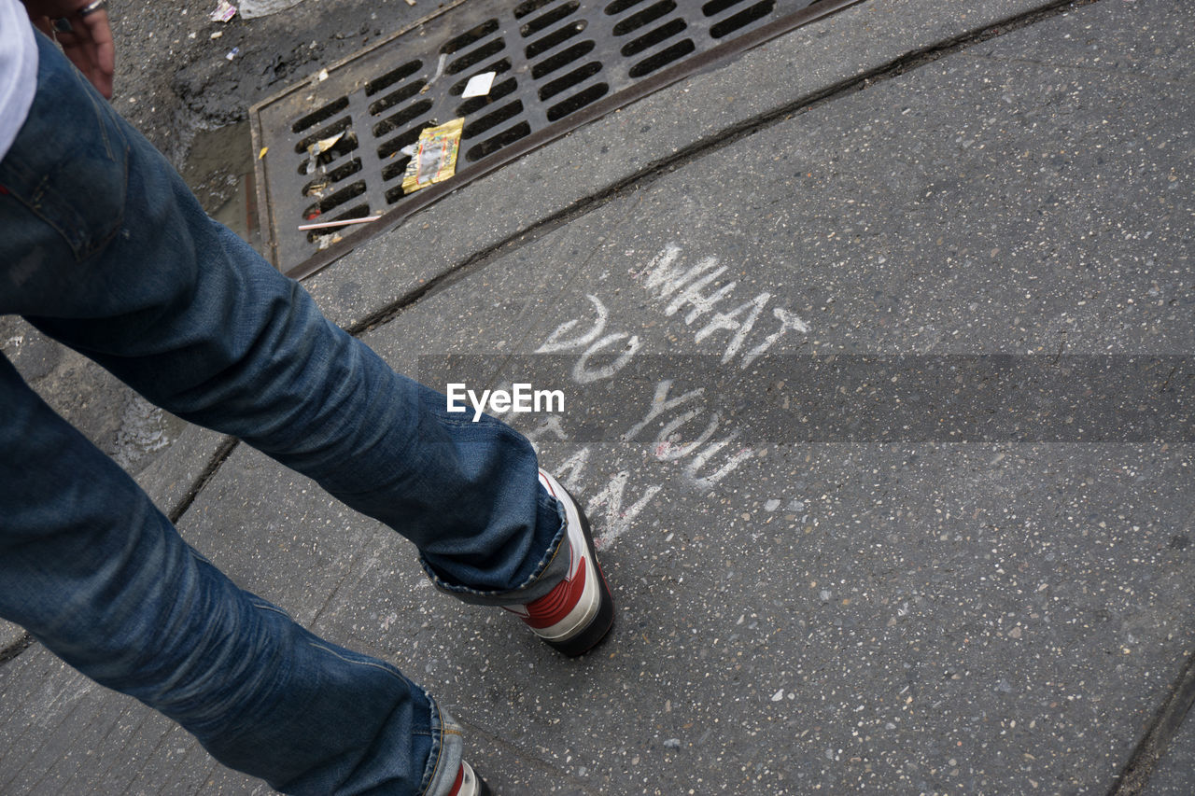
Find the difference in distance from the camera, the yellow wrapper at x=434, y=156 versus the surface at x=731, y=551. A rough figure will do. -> 0.7 metres
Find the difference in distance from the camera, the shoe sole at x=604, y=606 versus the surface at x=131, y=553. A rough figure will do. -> 0.3 metres
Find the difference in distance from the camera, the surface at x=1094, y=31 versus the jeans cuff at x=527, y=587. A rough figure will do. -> 0.4 metres
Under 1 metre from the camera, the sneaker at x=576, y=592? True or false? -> False
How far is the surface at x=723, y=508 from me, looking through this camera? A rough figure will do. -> 1.7 metres
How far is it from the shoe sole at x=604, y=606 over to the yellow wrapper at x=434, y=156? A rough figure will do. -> 1.0 metres
